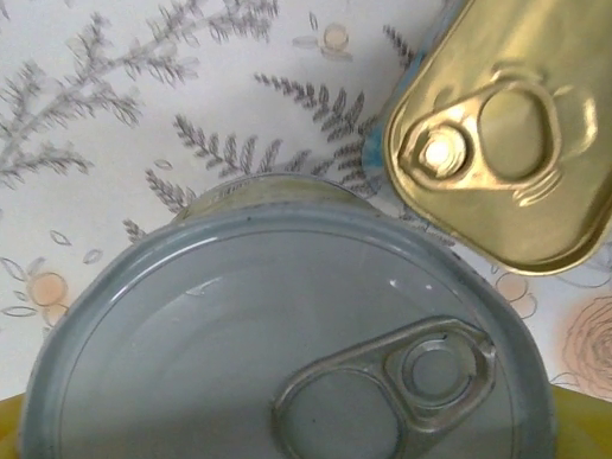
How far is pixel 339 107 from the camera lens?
14.8 cm

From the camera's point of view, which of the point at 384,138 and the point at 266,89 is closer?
the point at 384,138

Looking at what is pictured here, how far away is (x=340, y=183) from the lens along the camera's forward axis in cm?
15.1

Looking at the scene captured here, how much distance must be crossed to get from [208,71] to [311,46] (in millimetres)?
34

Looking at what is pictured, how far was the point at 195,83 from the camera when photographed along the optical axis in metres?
0.145

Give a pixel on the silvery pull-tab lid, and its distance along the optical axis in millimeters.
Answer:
(289,358), 64 millimeters

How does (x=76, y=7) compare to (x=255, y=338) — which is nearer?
(x=255, y=338)

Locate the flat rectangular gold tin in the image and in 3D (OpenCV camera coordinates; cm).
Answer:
(527,121), at (4.8, -2.3, 10.2)

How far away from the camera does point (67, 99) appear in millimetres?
144

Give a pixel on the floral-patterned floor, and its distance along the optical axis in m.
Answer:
[76, 97], 0.144 m

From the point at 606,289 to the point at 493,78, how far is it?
0.099 metres

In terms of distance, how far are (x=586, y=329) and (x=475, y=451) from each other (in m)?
0.117

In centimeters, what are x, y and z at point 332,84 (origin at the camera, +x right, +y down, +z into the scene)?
(0.8, -4.6, 14.7)

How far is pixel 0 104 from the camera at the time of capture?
0.143 meters

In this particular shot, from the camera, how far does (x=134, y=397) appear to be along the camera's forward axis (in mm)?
62

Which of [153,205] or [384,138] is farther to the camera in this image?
[153,205]

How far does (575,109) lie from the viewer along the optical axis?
0.338ft

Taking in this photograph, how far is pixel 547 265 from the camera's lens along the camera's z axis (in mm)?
107

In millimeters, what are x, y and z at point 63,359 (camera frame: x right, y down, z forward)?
(-33, 18, 61)

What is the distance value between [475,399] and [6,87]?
0.520 ft
